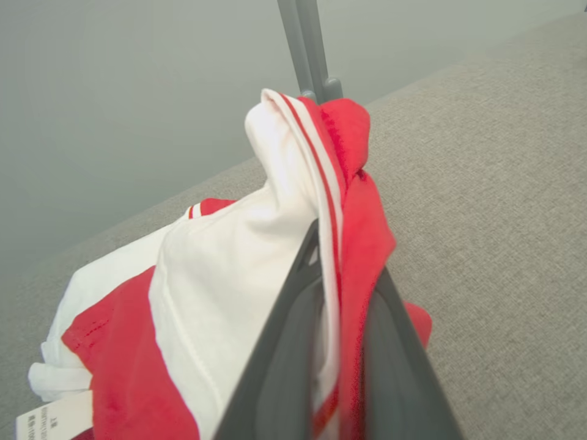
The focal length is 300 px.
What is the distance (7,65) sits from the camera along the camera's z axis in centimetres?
40.2

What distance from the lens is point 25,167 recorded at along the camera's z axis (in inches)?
19.51

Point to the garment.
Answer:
(225,268)

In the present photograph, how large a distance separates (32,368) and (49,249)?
494 mm

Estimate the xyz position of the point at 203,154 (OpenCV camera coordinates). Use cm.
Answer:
(-17.7, -13.2, 61.1)

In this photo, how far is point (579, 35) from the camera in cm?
32.9

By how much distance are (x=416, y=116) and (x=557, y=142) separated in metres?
0.129

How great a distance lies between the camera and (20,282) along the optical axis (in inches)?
11.76

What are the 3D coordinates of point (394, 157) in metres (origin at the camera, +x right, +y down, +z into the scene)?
(0.092, -0.058, 0.263)

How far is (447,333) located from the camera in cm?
16.6

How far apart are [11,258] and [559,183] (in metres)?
0.822

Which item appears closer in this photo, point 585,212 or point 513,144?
point 585,212

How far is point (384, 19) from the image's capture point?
57.6 cm

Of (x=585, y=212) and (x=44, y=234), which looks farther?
(x=44, y=234)

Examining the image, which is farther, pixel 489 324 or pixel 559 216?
pixel 559 216

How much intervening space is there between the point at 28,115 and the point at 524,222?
0.622 m

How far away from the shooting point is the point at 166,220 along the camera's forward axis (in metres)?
0.292

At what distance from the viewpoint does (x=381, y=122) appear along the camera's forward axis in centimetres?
30.9
